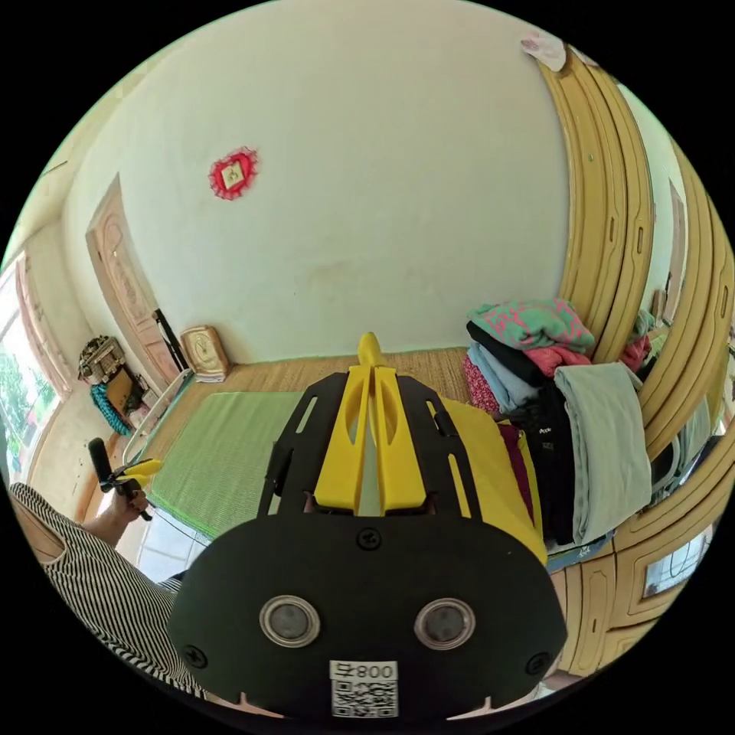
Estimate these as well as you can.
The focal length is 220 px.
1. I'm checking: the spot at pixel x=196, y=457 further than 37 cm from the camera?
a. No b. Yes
b
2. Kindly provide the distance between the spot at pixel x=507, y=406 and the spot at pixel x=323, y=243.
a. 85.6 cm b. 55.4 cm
a
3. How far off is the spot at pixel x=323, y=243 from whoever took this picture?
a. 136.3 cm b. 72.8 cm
b
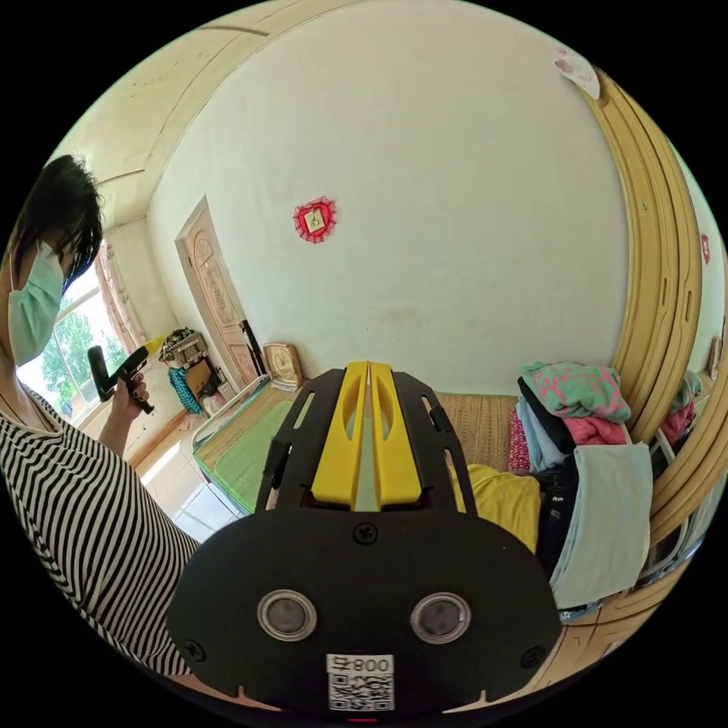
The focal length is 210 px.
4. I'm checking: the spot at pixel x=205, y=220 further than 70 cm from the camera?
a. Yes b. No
a
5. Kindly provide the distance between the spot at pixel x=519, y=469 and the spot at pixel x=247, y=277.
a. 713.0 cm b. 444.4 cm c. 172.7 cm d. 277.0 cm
c
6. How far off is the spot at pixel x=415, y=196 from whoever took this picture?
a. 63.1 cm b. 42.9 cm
a
